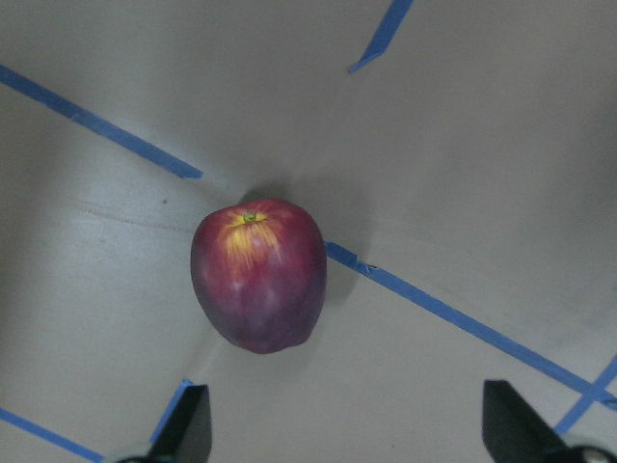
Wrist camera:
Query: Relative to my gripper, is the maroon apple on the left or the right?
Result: left
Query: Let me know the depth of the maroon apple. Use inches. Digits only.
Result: 8.5
